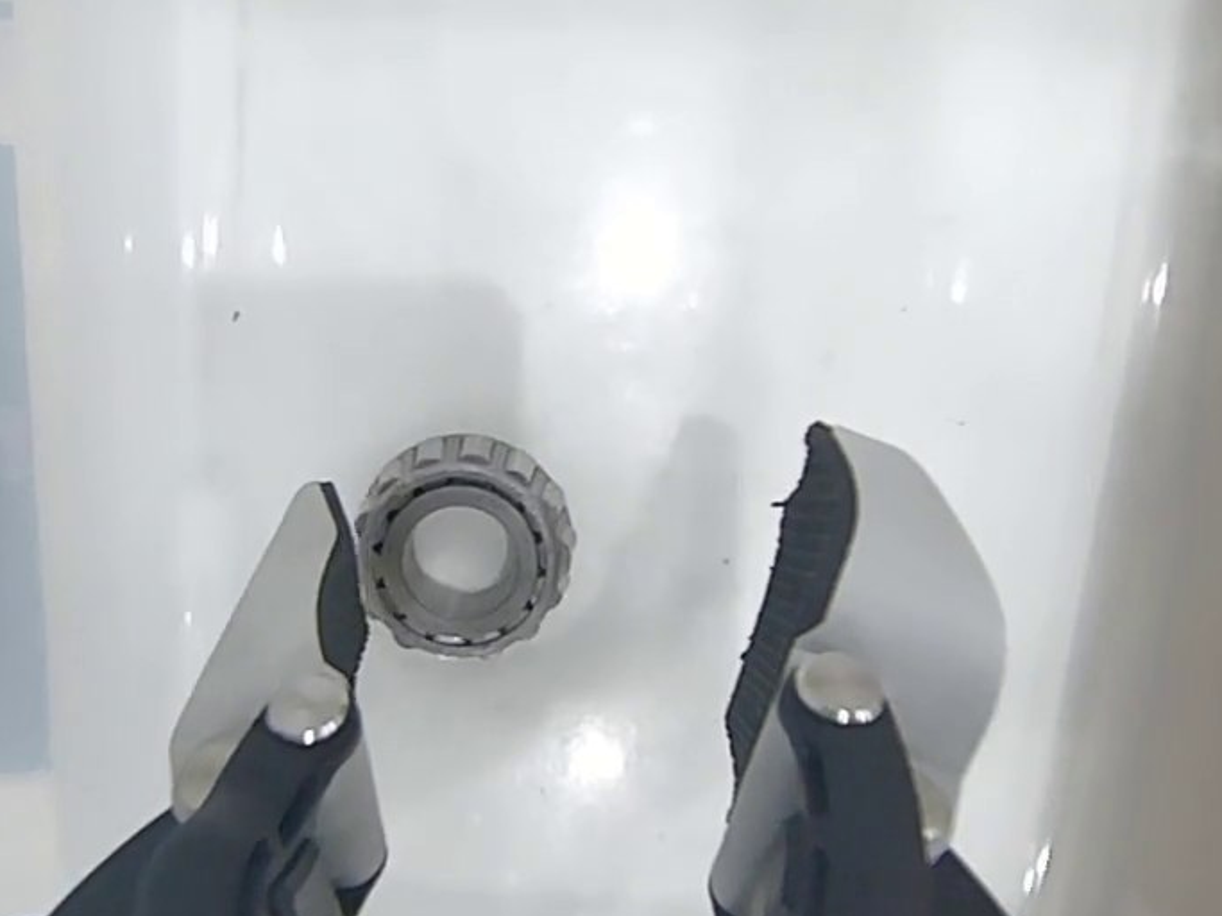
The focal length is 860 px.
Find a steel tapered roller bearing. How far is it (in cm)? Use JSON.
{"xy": [471, 551], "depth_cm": 14.7}
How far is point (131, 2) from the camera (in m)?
0.138
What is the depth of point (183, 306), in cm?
14.8
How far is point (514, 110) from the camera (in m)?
0.141
